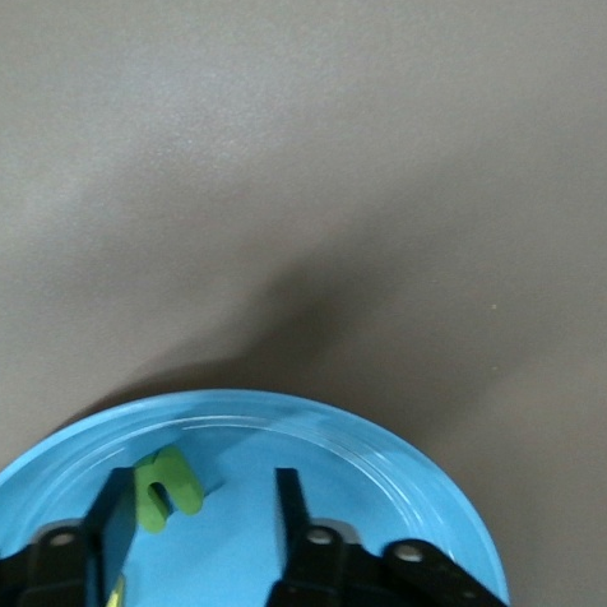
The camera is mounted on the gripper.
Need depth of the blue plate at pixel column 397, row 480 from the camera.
Around 16.5 cm.
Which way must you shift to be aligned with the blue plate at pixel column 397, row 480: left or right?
Right.
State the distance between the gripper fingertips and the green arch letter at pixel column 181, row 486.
Around 0.8 cm.
